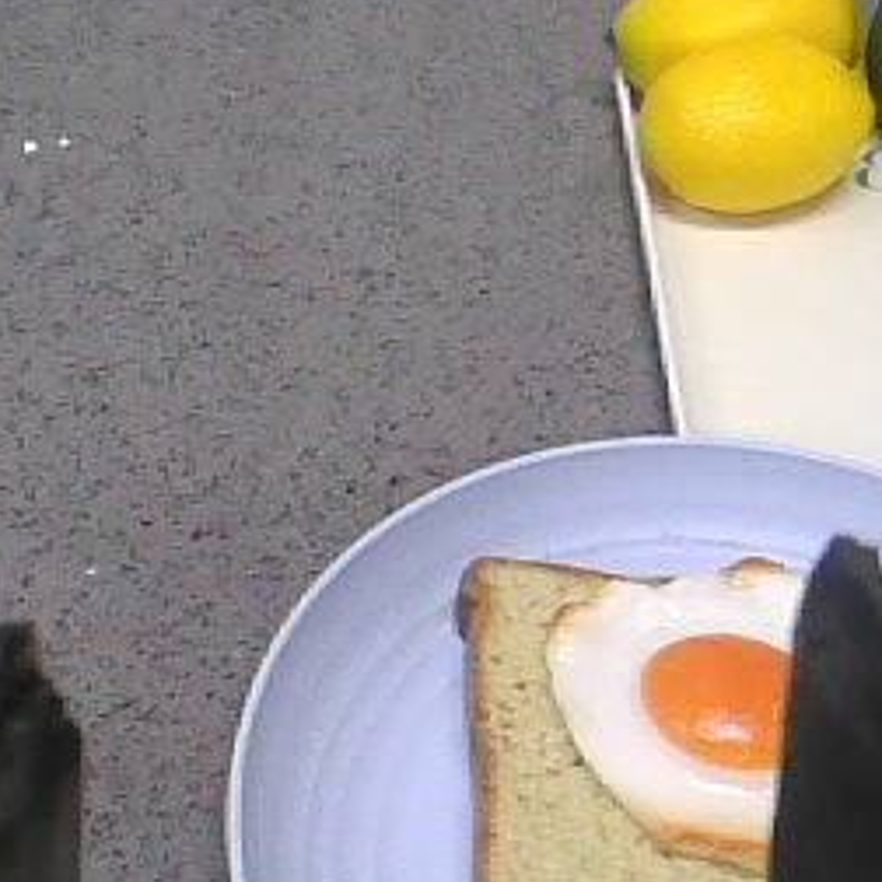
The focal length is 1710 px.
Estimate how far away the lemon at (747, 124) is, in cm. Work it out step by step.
True size ≈ 7.8 cm
Endpoints: (638, 124), (873, 124)
Size in the image = 873 - 638 = 235 px
Distance from the camera = focal length * true size / size in the image = 1710 * 7.8 / 235 = 56.8 cm
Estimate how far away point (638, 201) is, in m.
0.570
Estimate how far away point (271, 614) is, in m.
0.433
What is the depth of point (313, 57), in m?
0.659
